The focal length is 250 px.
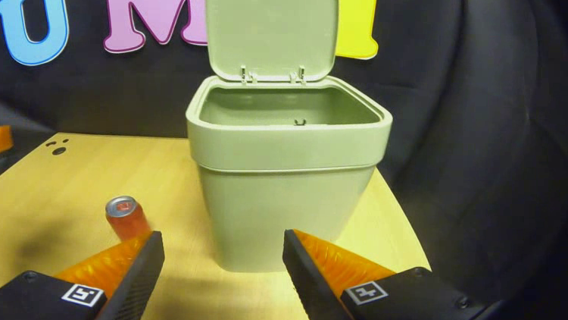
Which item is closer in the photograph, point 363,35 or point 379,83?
point 363,35

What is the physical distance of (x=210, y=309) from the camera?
11.38 inches

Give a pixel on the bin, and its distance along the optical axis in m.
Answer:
[285,178], 0.232 m

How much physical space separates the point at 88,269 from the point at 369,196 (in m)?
0.553

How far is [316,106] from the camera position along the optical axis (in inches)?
15.82

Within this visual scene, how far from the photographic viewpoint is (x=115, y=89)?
52.1 centimetres

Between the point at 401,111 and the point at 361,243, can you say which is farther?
the point at 401,111

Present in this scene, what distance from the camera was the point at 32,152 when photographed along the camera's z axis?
0.515 meters

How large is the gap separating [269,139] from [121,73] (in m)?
0.536

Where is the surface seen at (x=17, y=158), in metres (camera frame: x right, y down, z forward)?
(-1.027, 0.041, 0.518)

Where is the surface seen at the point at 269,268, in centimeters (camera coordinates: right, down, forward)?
(-1.1, 19.5, 35.5)

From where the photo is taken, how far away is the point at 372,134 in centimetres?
22.0

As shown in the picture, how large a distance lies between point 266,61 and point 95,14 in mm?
450

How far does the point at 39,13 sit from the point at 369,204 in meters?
0.989

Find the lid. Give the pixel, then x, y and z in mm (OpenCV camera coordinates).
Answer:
[271,23], at (-7, -216, 297)

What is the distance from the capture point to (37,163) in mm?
478

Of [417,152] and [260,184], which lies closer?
[260,184]

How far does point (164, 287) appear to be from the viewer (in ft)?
1.004

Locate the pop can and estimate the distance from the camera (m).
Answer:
[126, 217], 0.298 m

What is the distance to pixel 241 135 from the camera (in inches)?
7.68
